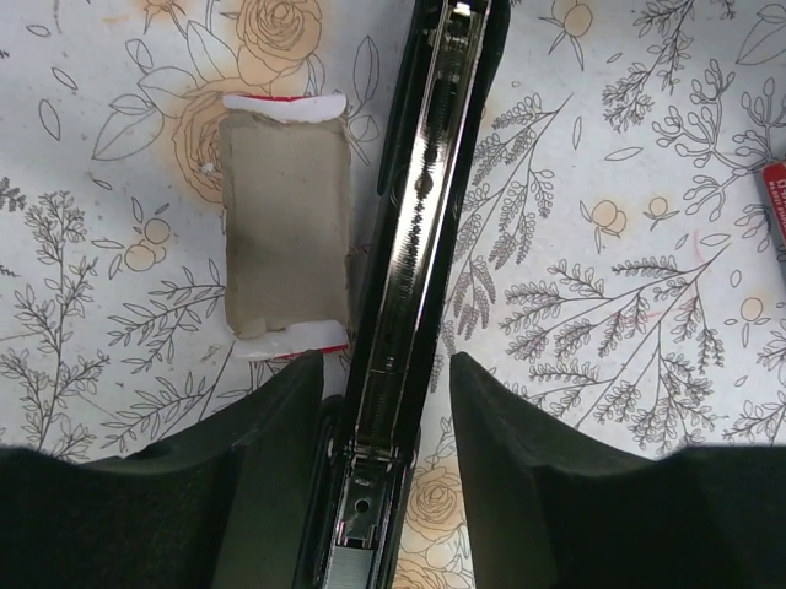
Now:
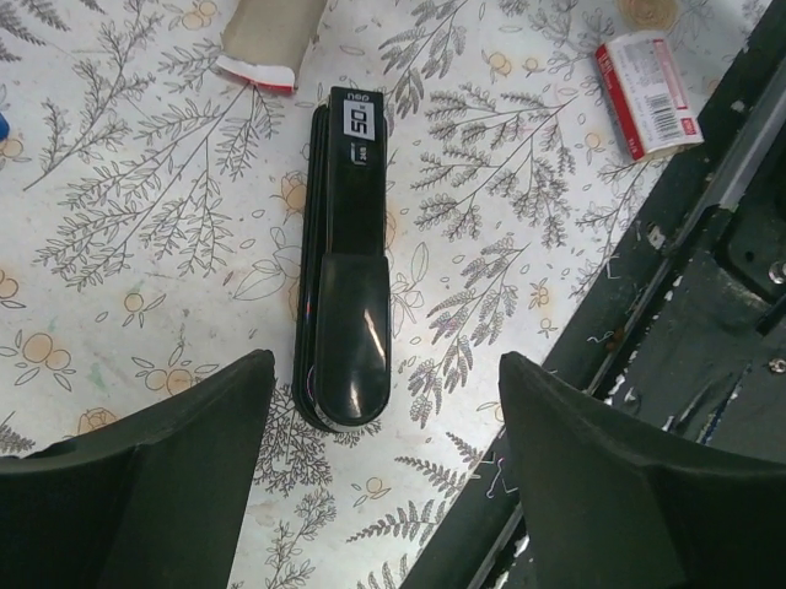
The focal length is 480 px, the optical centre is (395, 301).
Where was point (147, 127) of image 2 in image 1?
[116, 428]
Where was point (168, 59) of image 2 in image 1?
[120, 324]
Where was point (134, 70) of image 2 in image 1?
[77, 352]
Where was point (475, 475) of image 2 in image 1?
out of view
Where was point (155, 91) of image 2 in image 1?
[113, 376]
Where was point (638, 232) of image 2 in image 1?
out of view
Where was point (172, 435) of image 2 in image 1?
on the gripper
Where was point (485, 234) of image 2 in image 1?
hidden
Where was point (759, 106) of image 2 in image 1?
out of view
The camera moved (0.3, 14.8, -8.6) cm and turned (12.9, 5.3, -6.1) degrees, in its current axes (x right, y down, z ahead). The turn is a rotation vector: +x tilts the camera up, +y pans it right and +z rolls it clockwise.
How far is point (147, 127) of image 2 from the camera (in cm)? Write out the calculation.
In image 1: (116, 428)
Lens distortion: small
With the camera's turn undone = (116, 428) rotated by (-12.9, -5.3, 6.1) degrees = (4, 527)
Parallax in y = 527 - 127 = 400 px
Pixels from centre = 527 - 301 = 226 px
Depth = (focal length * move down - pixels from centre * move ahead) / parallax = (480 * 14.8 - 226 * (-8.6)) / 400 = (7104 - (-1943.6)) / 400 = 9047.6 / 400 = 22.6 cm
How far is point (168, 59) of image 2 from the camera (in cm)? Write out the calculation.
In image 1: (120, 324)
Lens distortion: small
With the camera's turn undone = (120, 324) rotated by (-12.9, -5.3, 6.1) degrees = (40, 405)
Parallax in y = 405 - 59 = 346 px
Pixels from centre = 405 - 301 = 104 px
Depth = (focal length * move down - pixels from centre * move ahead) / parallax = (480 * 14.8 - 104 * (-8.6)) / 346 = (7104 - (-894.4)) / 346 = 7998.4 / 346 = 23.1 cm
